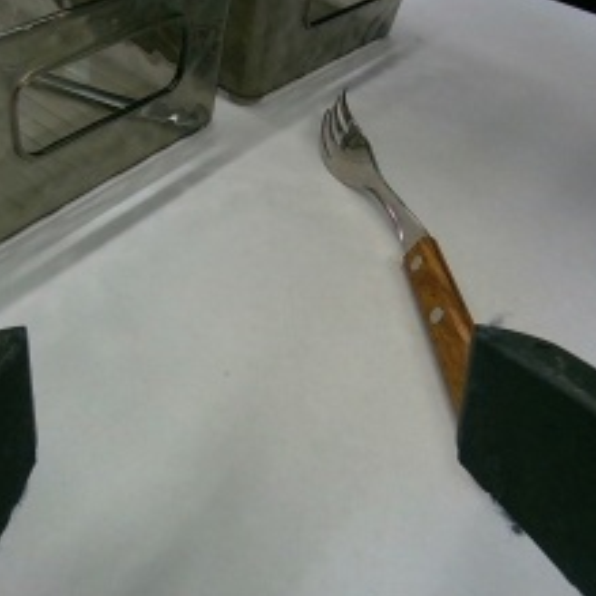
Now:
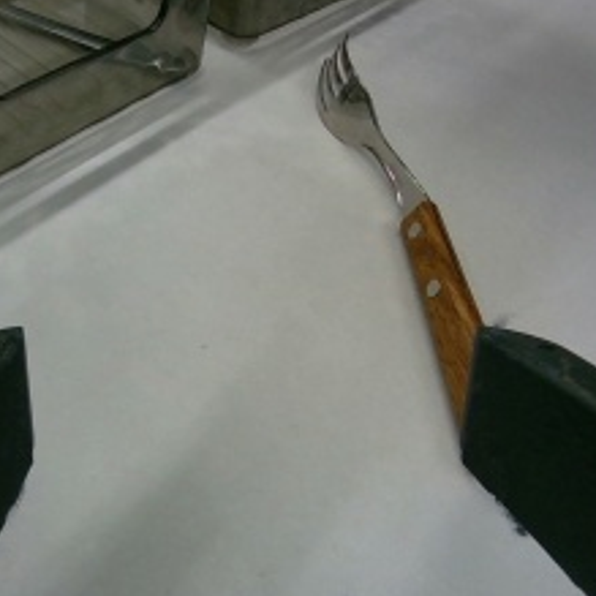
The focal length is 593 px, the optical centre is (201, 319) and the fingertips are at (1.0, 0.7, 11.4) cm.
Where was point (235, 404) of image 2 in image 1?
[256, 425]
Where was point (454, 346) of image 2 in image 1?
[457, 366]
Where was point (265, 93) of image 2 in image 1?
[272, 143]
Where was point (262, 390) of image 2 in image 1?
[281, 412]
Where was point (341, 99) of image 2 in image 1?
[343, 146]
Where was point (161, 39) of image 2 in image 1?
[178, 97]
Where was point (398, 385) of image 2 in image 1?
[408, 404]
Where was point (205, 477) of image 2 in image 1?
[232, 492]
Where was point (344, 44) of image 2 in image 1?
[343, 97]
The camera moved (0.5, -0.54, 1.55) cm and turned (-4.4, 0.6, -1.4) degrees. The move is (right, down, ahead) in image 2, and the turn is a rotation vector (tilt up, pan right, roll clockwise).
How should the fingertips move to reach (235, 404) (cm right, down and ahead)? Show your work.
In image 1: (256, 425)
Lens distortion: small
Corrected for the turn = (256, 425) rotated by (4.4, -0.6, 1.4) degrees = (247, 380)
Parallax in y = 380 - 404 = -24 px
Pixels from centre = 380 - 319 = 61 px
Depth = (focal length · move down - pixels from centre · move ahead) / parallax = (593 · (-0.54) - 61 · 1.55) / (-24) = (-320.22 - 94.55) / (-24) = -414.77 / (-24) = 17.3 cm
Right of the camera = (x - centre x) · depth / focal length = (235 - 201) · 17.3 / 593 = 1.0 cm
Down from the camera = (y - centre y) · depth / focal length = (404 - 319) · 17.3 / 593 = 2.5 cm
From the fingertips = (right, down, depth) - fingertips = (1.0, 2.5, 17.3) - (1.0, 0.7, 11.4) = (0.0, 1.8, 5.9) cm
Between the fingers? no
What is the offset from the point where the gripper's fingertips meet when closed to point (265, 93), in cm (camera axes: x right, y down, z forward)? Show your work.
In image 1: (272, 143)
Lens distortion: small
Corrected for the turn = (272, 143) rotated by (4.4, -0.6, 1.4) degrees = (272, 94)
Parallax in x = 272 - 265 = 7 px, too small to triangulate
Depth ≈ 26.2 cm
Right of the camera = (x - centre x) · depth / focal length = (265 - 201) · 26.2 / 593 = 2.8 cm
Down from the camera = (y - centre y) · depth / focal length = (93 - 319) · 26.2 / 593 = -10.0 cm
From the fingertips = (right, down, depth) - fingertips = (2.8, -10.0, 26.2) - (1.0, 0.7, 11.4) = (1.8, -10.7, 14.8) cm
Between the fingers? no
